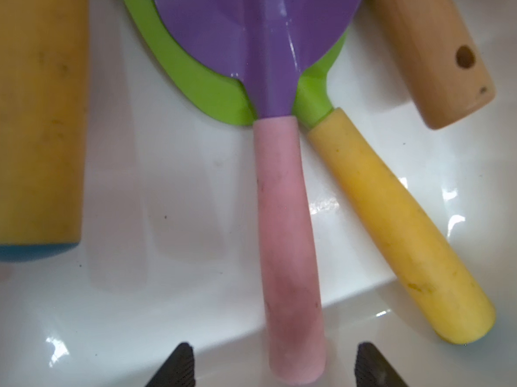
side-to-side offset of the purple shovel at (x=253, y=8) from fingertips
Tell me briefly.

Close to 7 millimeters to the left.

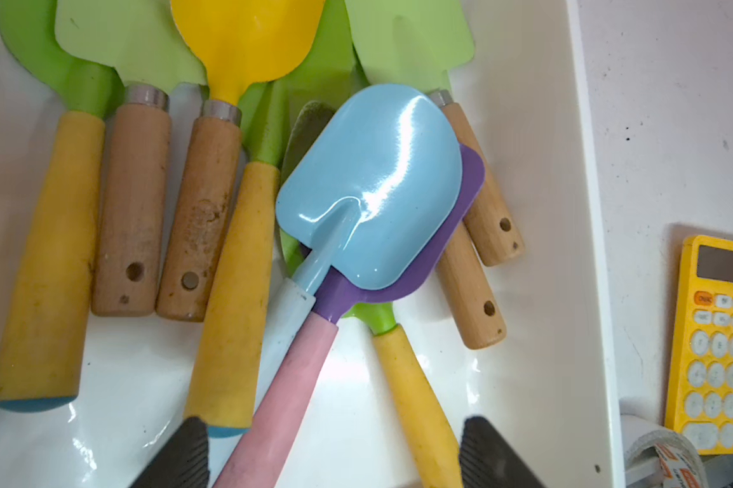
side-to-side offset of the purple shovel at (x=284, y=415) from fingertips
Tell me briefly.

Close to 20 millimeters to the left.

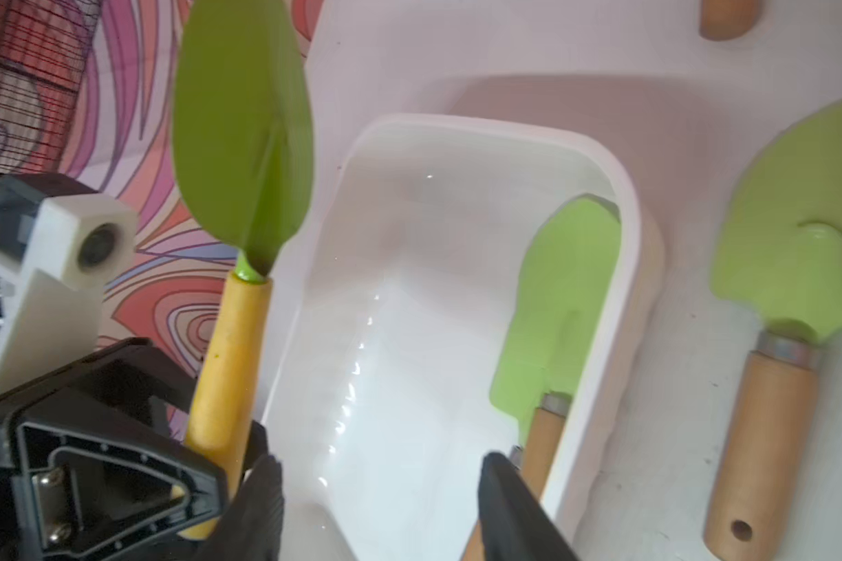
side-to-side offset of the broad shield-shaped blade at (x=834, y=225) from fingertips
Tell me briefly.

Close to 184 millimeters to the right.

